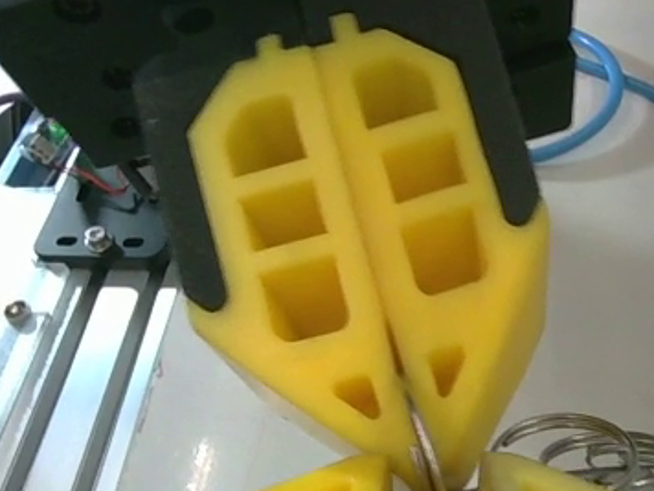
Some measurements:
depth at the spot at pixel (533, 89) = 14.7 centimetres
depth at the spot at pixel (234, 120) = 10.3 centimetres
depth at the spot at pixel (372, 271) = 9.7 centimetres
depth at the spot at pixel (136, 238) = 38.6 centimetres
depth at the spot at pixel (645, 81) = 42.9 centimetres
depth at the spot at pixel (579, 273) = 34.6 centimetres
